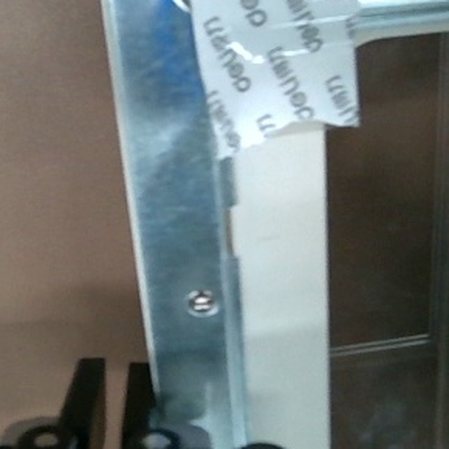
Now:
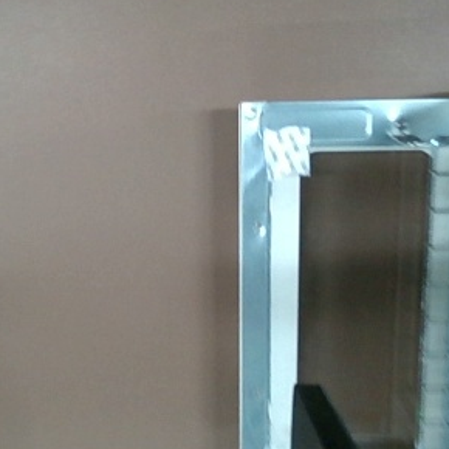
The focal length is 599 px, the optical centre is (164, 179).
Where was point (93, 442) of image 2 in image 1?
out of view
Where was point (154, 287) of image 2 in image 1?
out of view
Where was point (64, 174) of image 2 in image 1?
out of view
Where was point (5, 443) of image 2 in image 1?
out of view
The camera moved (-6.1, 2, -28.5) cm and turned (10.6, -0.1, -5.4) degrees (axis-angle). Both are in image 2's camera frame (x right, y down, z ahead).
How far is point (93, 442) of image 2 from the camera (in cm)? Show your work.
In image 1: out of view, so can't triangulate
Estimated depth ≈ 48.3 cm
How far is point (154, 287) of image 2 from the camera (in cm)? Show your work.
In image 1: out of view, so can't triangulate
Estimated depth ≈ 46.6 cm
